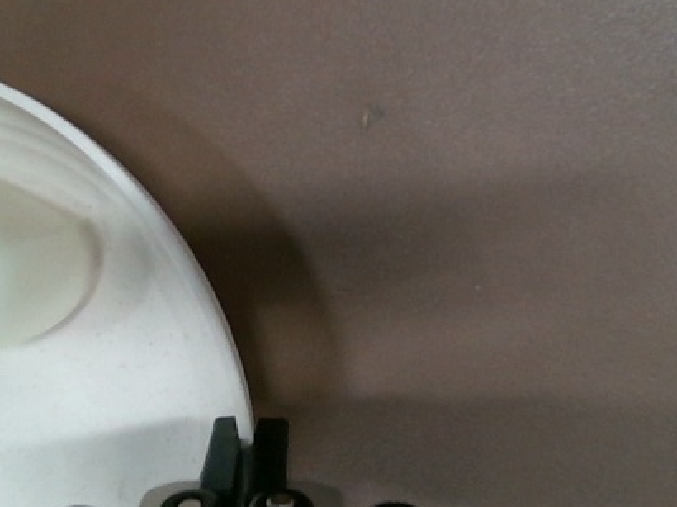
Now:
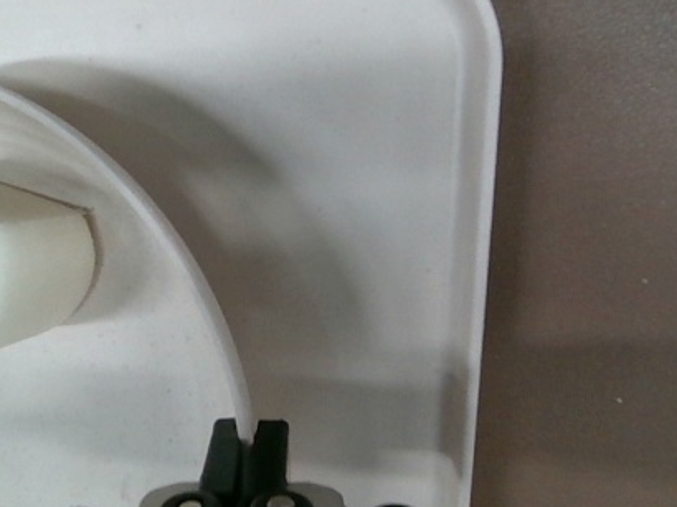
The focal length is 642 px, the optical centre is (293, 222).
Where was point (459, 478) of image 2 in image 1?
out of view
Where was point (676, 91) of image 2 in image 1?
out of view
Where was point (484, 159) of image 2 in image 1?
out of view
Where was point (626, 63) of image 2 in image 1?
out of view
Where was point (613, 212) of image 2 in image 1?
out of view
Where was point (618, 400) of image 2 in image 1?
out of view
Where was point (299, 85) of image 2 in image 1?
out of view
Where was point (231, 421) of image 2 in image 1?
on the gripper
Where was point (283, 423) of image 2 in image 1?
on the gripper
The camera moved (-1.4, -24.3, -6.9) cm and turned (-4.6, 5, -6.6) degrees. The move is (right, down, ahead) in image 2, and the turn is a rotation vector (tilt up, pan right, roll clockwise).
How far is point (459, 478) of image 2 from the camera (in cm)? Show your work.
In image 1: out of view, so can't triangulate
Depth ≈ 17.4 cm
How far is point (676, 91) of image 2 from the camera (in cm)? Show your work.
In image 1: out of view, so can't triangulate
Depth ≈ 14.4 cm
